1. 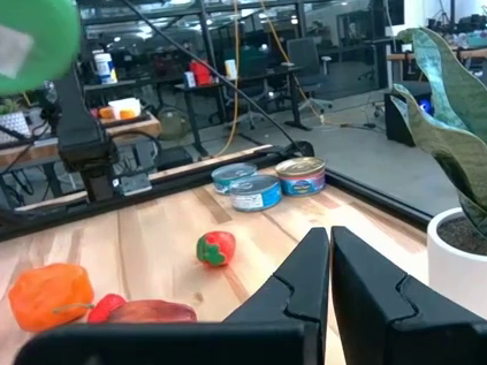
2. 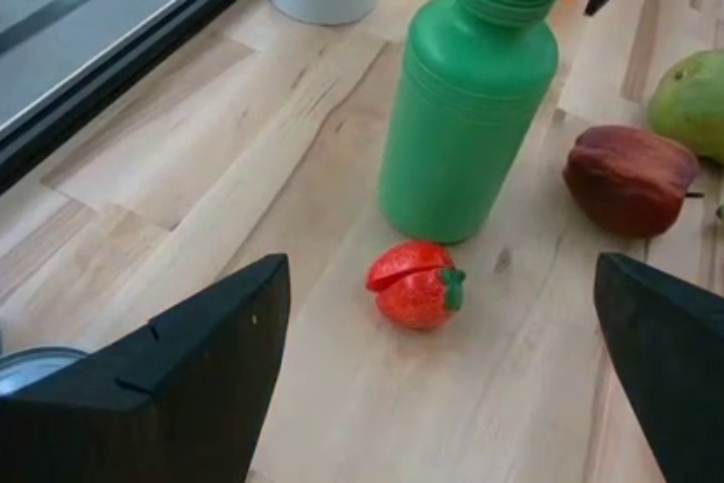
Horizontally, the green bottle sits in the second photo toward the right.
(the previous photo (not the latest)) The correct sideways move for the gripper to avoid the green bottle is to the right.
